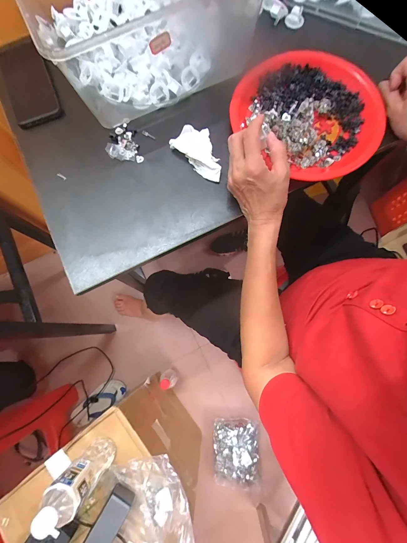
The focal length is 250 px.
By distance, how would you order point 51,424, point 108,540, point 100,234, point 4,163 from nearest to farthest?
point 100,234 < point 108,540 < point 4,163 < point 51,424

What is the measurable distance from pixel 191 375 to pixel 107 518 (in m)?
0.56

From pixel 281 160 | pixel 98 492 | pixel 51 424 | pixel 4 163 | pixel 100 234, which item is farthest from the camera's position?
pixel 51 424

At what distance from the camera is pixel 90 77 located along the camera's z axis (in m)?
0.40

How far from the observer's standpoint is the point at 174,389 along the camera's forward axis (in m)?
1.01

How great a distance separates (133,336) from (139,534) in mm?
640

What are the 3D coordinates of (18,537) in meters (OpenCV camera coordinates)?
(-0.393, 0.564, 0.528)

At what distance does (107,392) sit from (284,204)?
3.335 feet

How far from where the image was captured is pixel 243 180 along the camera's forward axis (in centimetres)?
32.1

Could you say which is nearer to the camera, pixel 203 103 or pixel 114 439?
pixel 203 103

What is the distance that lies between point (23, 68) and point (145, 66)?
203mm

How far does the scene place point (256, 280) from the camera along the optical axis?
350mm

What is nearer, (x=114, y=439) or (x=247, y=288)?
(x=247, y=288)

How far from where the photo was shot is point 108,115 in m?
0.41

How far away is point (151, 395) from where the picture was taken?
79.2cm

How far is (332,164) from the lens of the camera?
15.09 inches

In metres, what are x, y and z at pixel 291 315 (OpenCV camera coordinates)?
(0.139, 0.069, 0.393)

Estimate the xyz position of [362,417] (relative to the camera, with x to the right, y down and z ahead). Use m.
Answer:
(0.122, 0.112, 0.191)

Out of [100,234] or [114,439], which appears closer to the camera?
[100,234]

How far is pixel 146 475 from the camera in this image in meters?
0.55

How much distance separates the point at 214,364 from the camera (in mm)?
1045

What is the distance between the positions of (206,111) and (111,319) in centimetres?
91.8

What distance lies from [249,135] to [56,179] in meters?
0.30
